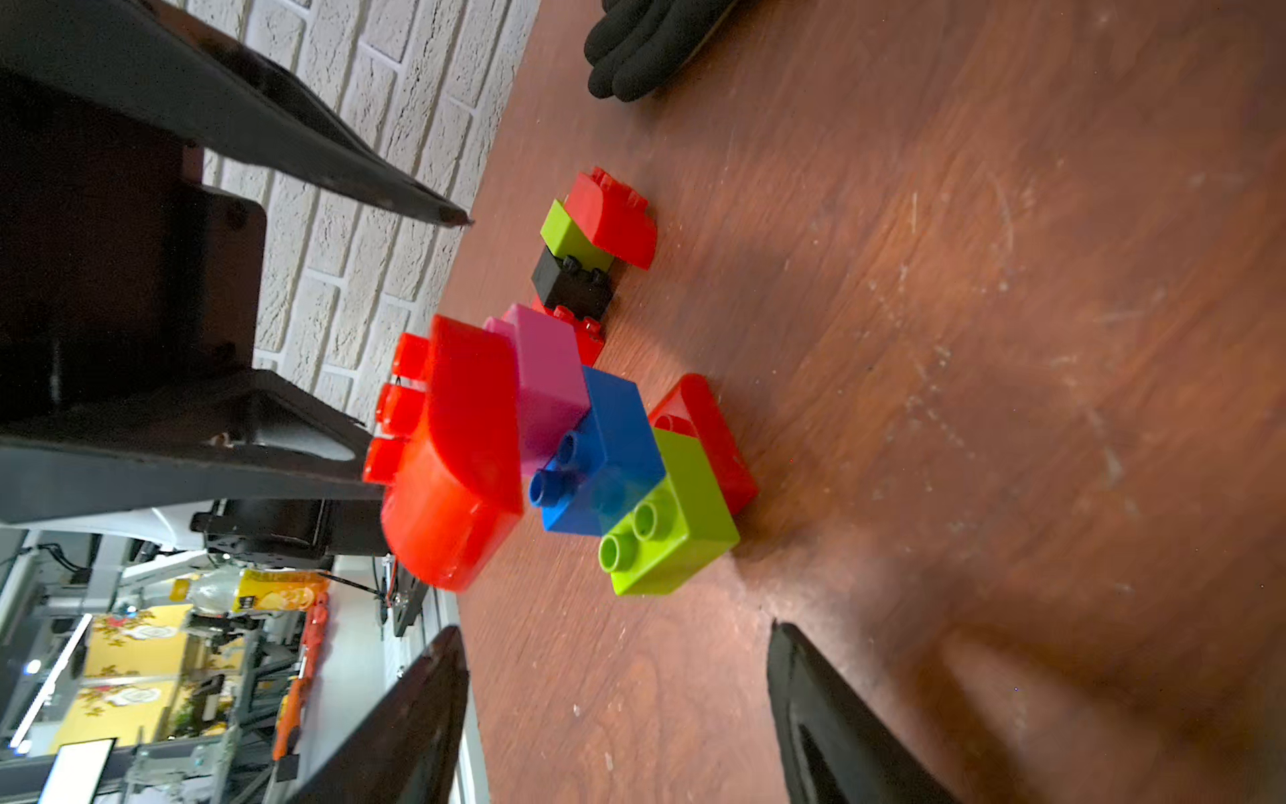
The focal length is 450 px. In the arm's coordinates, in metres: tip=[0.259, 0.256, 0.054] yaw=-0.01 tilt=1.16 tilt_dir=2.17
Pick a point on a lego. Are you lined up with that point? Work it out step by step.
Lego: at (565, 457)
Where the gripper would land, going straight down: (764, 639)
Offset right in the image ≈ -0.013 m
Offset up in the image ≈ 0.041 m
Image right, in the arm's axes = (cos(yaw), sin(yaw)) = (cos(-0.01), sin(-0.01)) = (1.000, -0.010)
Image up, in the arm's axes = (-sin(yaw), cos(yaw)) = (0.010, 1.000)
Move = offset right × image right + offset up × image up = -0.013 × (1.000, -0.010) + 0.041 × (0.010, 1.000) = (-0.013, 0.041) m
Goal = tip + move = (0.259, 0.256) + (-0.013, 0.041) = (0.246, 0.297) m
Length of the move = √((-0.013)² + 0.041²) = 0.043 m
Lined up (within 0.02 m)? 0.043 ≥ 0.02, so no
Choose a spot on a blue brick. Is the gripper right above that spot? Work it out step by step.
Blue brick: at (613, 452)
Where the gripper would land, going straight down: (764, 639)
Offset right in the image ≈ 0.001 m
Offset up in the image ≈ 0.040 m
Image right, in the arm's axes = (cos(yaw), sin(yaw)) = (cos(-0.01), sin(-0.01)) = (1.000, -0.010)
Image up, in the arm's axes = (-sin(yaw), cos(yaw)) = (0.010, 1.000)
Move = offset right × image right + offset up × image up = 0.001 × (1.000, -0.010) + 0.040 × (0.010, 1.000) = (0.001, 0.040) m
Goal = tip + move = (0.259, 0.256) + (0.001, 0.040) = (0.260, 0.296) m
Length of the move = √(0.001² + 0.040²) = 0.040 m
Lined up (within 0.02 m)? 0.040 ≥ 0.02, so no
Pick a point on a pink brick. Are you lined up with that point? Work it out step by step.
Pink brick: at (550, 376)
Where the gripper would land, going straight down: (764, 639)
Offset right in the image ≈ -0.007 m
Offset up in the image ≈ 0.057 m
Image right, in the arm's axes = (cos(yaw), sin(yaw)) = (cos(-0.01), sin(-0.01)) = (1.000, -0.010)
Image up, in the arm's axes = (-sin(yaw), cos(yaw)) = (0.010, 1.000)
Move = offset right × image right + offset up × image up = -0.007 × (1.000, -0.010) + 0.057 × (0.010, 1.000) = (-0.006, 0.057) m
Goal = tip + move = (0.259, 0.256) + (-0.006, 0.057) = (0.253, 0.313) m
Length of the move = √((-0.006)² + 0.057²) = 0.057 m
Lined up (within 0.02 m)? 0.057 ≥ 0.02, so no
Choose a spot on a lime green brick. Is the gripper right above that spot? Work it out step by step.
Lime green brick: at (674, 528)
Where the gripper would land, going straight down: (764, 639)
Offset right in the image ≈ 0.003 m
Offset up in the image ≈ 0.025 m
Image right, in the arm's axes = (cos(yaw), sin(yaw)) = (cos(-0.01), sin(-0.01)) = (1.000, -0.010)
Image up, in the arm's axes = (-sin(yaw), cos(yaw)) = (0.010, 1.000)
Move = offset right × image right + offset up × image up = 0.003 × (1.000, -0.010) + 0.025 × (0.010, 1.000) = (0.003, 0.025) m
Goal = tip + move = (0.259, 0.256) + (0.003, 0.025) = (0.262, 0.281) m
Length of the move = √(0.003² + 0.025²) = 0.025 m
Lined up (within 0.02 m)? 0.025 ≥ 0.02, so no
